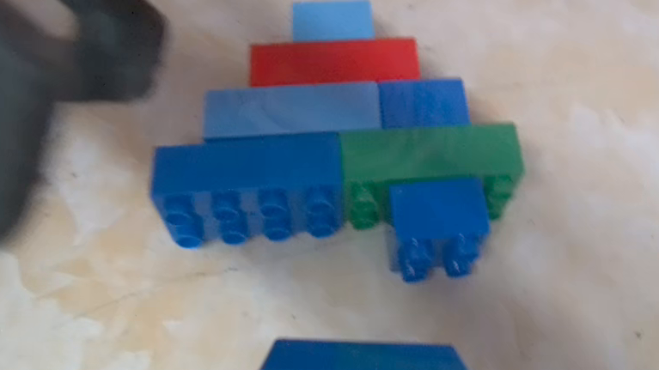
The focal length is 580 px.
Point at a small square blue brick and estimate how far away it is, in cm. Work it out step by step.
Pixel: (322, 20)
Opposite edges: (292, 22), (372, 19)
Size in pixels = sqrt((372 - 292)**2 + (22 - 19)**2) = 80 px
True size ~ 3.2 cm
Depth = focal length * true size / size in pixels = 580 * 3.2 / 80 = 23.2 cm
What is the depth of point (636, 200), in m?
0.229
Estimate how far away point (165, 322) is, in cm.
20.6
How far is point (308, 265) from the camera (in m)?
0.216
